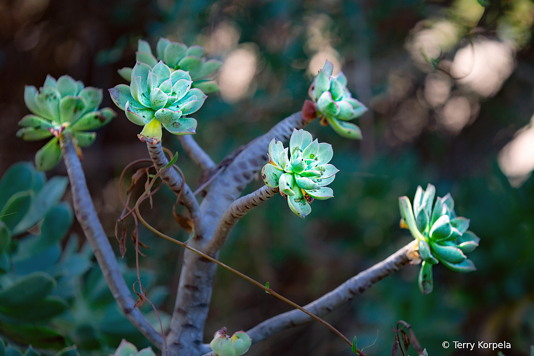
* **required jaw opening for the thin brown stem located at 231,269:** 0.2 cm
* **the thick branch located at 101,241 actual length:** 15.6 cm
* **the thick branch located at 101,241 width estimate:** 1.2 cm
